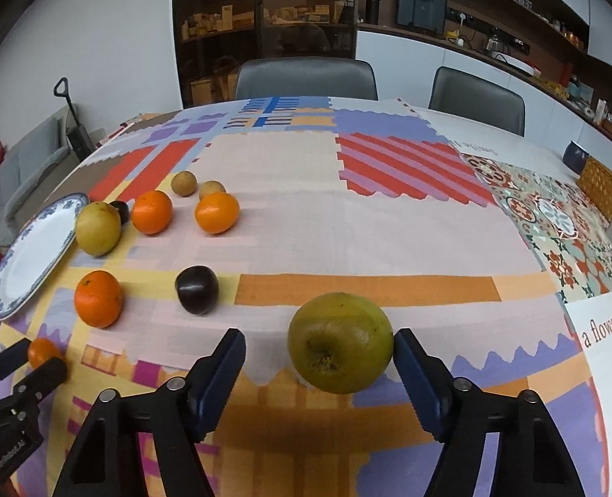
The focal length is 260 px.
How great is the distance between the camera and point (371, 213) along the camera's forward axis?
218 millimetres

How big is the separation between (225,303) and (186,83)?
133.4 cm

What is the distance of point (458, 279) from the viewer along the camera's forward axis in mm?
167

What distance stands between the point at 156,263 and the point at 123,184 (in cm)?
19.1

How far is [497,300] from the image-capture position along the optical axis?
0.495 ft

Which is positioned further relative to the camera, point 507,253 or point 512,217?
point 512,217

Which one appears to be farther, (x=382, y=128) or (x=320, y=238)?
(x=382, y=128)

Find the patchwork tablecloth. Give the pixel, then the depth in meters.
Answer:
[357,242], 0.193 meters

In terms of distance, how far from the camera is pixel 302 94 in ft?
1.885

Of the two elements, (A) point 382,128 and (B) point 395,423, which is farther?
(A) point 382,128

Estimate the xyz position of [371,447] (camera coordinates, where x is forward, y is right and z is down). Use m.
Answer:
(0.095, 0.031, 0.096)

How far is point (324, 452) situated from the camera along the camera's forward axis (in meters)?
0.095

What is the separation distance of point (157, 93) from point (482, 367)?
1866mm

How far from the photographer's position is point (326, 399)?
0.115m

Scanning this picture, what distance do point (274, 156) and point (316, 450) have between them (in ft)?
0.959

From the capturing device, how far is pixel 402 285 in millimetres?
165

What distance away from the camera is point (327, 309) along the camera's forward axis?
4.11 inches

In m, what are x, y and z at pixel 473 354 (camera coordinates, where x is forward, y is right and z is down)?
(0.125, 0.103, 0.064)
